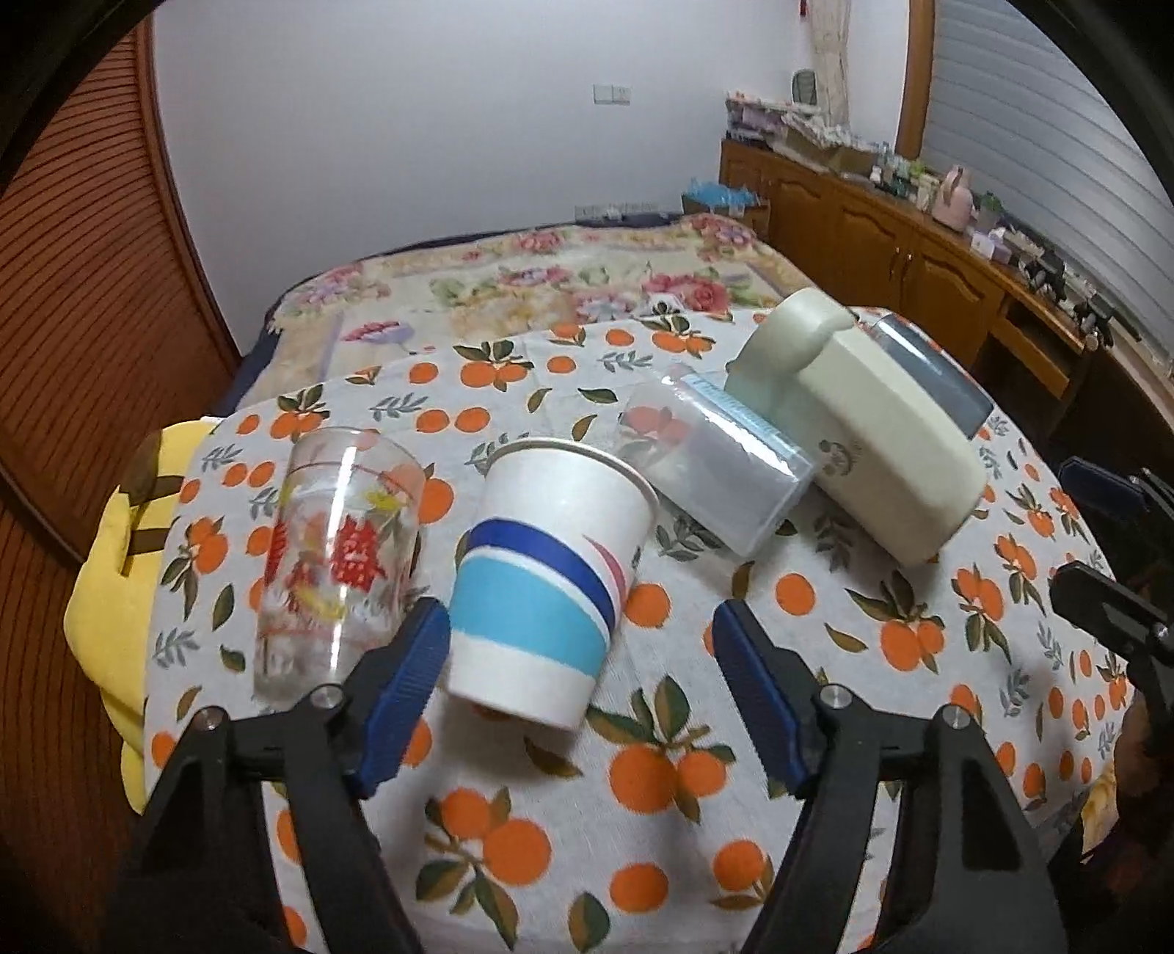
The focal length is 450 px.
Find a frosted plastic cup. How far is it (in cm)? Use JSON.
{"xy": [723, 470], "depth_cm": 17.4}
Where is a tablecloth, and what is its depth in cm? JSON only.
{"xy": [661, 793], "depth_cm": 13.4}
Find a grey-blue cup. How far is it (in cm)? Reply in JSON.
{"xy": [932, 371], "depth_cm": 21.7}
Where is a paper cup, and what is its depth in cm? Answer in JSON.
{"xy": [547, 580], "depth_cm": 12.9}
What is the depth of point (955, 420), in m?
0.205
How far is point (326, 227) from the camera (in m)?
1.460
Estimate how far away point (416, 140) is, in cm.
132.6
